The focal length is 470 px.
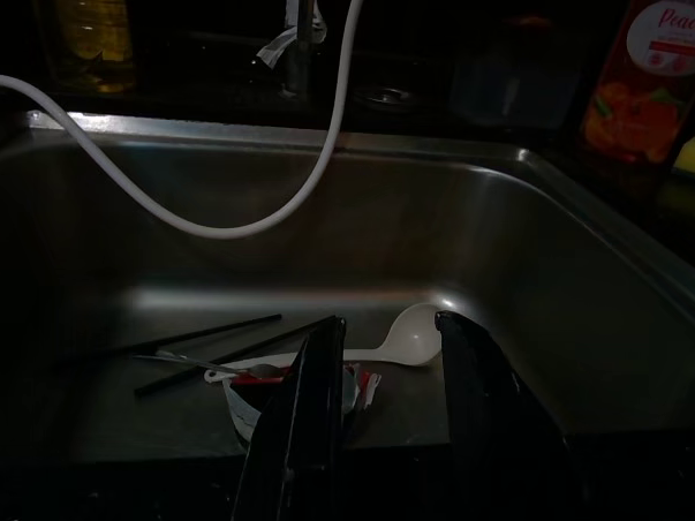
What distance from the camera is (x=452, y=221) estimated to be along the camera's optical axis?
0.525m

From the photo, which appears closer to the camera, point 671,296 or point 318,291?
point 671,296

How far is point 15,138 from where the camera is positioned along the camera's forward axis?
40.5 cm

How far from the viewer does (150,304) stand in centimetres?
50.9

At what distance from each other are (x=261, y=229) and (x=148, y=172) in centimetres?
12.1

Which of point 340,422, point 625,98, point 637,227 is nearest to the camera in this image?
point 340,422

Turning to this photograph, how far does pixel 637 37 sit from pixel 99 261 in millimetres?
551

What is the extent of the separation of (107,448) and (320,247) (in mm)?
279

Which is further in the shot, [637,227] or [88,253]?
[88,253]

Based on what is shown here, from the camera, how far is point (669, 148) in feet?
1.470

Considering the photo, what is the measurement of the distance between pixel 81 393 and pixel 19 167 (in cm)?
20.3

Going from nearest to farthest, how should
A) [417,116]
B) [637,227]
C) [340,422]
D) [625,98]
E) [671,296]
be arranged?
[340,422]
[671,296]
[637,227]
[625,98]
[417,116]

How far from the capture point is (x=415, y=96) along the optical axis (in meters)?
0.537

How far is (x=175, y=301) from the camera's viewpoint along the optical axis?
51.7 centimetres

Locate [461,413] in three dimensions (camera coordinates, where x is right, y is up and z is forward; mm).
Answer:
(23, -30, 92)

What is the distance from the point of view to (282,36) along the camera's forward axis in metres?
0.435

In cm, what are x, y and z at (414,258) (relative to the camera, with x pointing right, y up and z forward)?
(7.8, 0.2, 54.9)

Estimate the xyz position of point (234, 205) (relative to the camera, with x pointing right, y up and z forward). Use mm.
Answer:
(-119, 58, 491)

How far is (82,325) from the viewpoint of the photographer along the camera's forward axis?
1.530 feet

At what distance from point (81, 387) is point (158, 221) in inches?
6.79

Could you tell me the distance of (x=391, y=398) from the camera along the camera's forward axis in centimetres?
45.7

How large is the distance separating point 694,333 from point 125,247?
0.496 metres

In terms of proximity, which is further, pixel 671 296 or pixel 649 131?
pixel 649 131
